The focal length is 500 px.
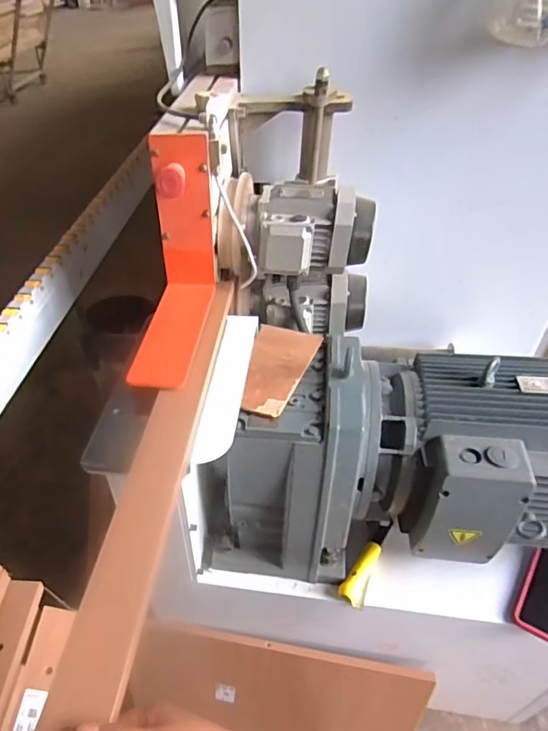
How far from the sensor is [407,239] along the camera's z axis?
1.185 meters

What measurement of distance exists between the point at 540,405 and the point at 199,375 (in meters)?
0.442

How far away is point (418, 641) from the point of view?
924 mm

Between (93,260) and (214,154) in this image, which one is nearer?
(214,154)

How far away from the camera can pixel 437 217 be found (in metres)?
1.139

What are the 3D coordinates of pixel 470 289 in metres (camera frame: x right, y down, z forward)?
(0.411, -0.146, 1.207)

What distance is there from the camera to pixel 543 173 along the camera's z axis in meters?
1.034

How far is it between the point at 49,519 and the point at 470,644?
133.4 centimetres

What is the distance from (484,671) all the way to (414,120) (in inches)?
39.31

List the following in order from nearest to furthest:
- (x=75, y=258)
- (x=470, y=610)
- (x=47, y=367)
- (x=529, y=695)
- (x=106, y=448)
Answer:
(x=106, y=448), (x=470, y=610), (x=529, y=695), (x=75, y=258), (x=47, y=367)

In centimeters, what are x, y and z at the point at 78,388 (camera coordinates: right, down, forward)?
(-76.0, 9.4, 184.7)

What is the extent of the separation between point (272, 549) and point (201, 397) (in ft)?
1.012

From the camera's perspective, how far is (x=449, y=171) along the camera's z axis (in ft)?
3.595

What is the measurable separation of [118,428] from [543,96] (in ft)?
2.833

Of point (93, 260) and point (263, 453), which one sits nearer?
point (263, 453)

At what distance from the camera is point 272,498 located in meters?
0.715

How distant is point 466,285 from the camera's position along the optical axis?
1.205 meters

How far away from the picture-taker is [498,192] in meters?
1.084

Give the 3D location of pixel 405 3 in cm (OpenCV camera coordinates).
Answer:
(18.2, -52.6, 90.2)

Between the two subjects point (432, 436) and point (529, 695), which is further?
point (529, 695)

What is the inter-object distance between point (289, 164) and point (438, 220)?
342 mm

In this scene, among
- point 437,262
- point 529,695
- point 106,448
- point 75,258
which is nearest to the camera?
point 106,448

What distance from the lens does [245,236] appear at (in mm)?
830
